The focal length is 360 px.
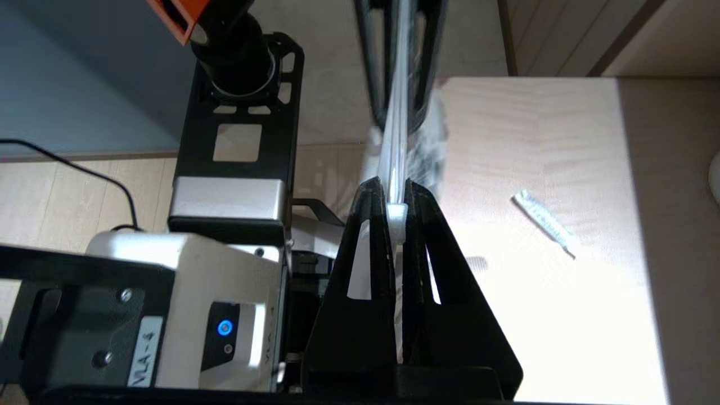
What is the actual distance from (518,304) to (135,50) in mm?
1016

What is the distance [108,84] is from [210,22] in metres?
0.689

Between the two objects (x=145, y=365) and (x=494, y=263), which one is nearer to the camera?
(x=145, y=365)

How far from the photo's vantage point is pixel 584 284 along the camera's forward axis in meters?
0.300

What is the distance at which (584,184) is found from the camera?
32.5 centimetres

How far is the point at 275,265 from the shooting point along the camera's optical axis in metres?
0.420

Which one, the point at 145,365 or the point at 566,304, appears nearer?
the point at 145,365

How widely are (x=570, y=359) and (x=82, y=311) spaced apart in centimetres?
33.2

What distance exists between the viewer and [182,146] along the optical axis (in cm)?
48.3

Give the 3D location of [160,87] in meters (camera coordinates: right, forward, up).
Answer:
(-0.556, 1.000, 0.321)

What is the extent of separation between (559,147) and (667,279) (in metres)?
0.141

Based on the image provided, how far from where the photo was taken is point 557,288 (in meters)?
0.301

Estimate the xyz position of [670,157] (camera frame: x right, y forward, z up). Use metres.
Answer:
(0.284, 0.326, 0.041)

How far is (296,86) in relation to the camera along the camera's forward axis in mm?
508

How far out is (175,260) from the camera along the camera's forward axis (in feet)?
0.661

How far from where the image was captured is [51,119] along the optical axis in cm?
106.7

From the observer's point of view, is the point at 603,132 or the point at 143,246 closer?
the point at 143,246
